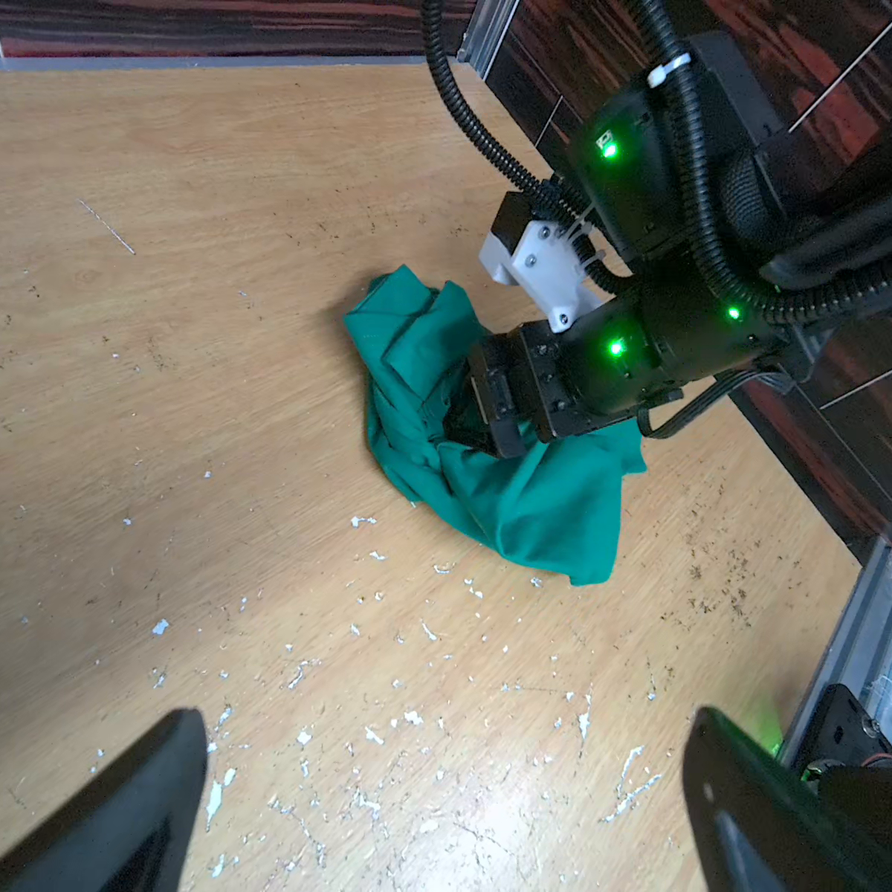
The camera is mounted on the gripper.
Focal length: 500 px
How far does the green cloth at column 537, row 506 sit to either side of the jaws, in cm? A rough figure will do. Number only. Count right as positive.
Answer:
8
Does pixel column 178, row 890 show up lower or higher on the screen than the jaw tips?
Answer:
lower
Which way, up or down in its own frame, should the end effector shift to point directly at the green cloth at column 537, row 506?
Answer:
down
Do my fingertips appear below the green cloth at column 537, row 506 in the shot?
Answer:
yes
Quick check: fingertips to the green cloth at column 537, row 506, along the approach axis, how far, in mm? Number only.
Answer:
220
